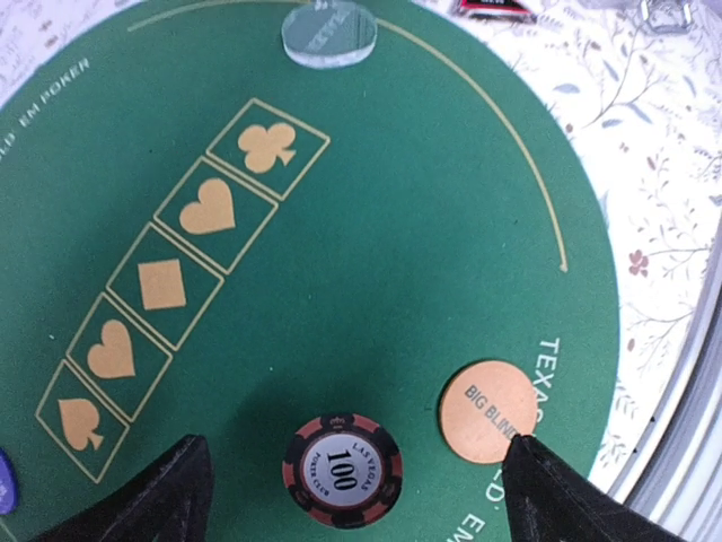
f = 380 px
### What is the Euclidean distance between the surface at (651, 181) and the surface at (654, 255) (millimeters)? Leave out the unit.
54

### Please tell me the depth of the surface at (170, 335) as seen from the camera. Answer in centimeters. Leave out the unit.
16.9

